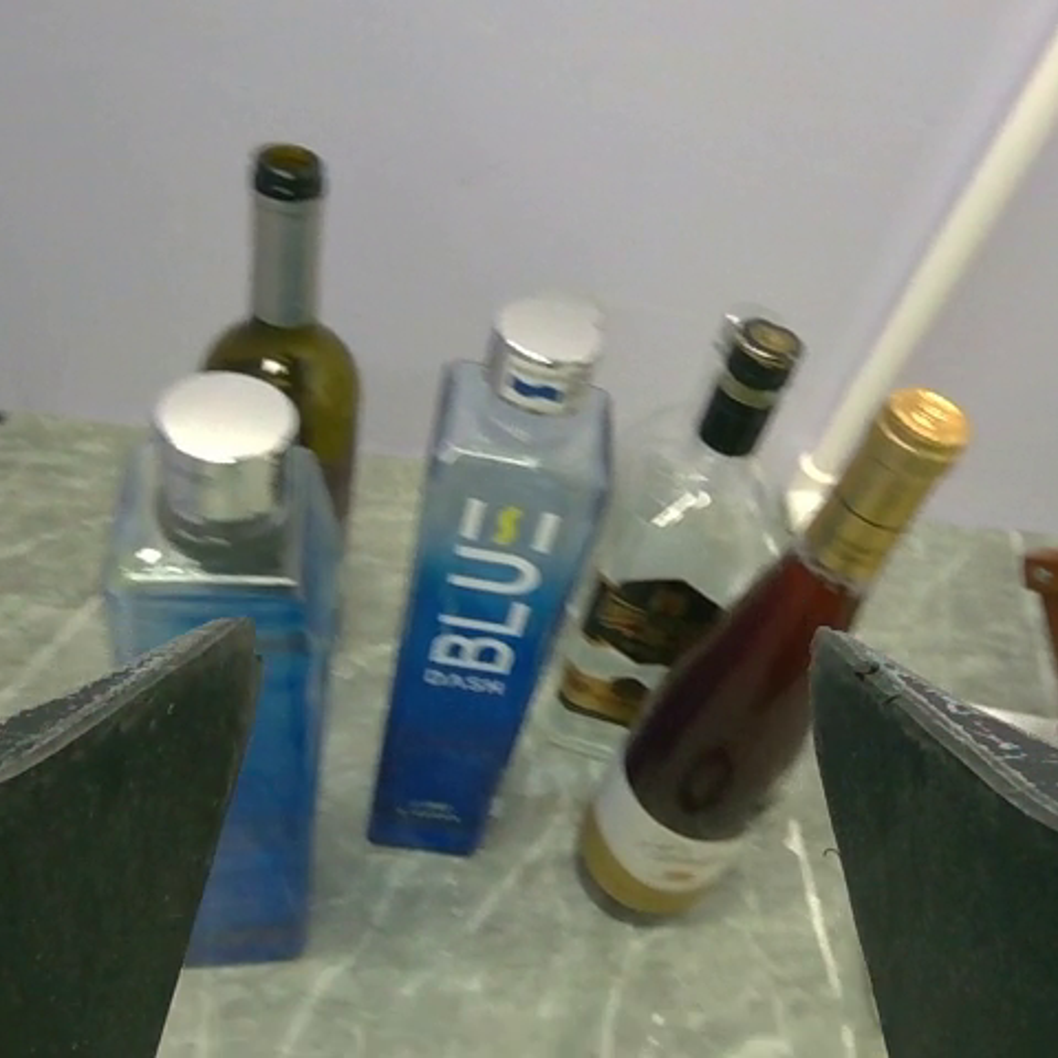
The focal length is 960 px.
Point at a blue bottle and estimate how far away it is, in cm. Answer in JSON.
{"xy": [225, 530], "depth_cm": 24.8}
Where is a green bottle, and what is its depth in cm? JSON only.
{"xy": [278, 347], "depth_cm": 41.2}
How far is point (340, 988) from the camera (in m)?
0.44
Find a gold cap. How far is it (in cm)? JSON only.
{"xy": [913, 441], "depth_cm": 29.0}
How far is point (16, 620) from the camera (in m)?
0.53
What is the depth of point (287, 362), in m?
0.41
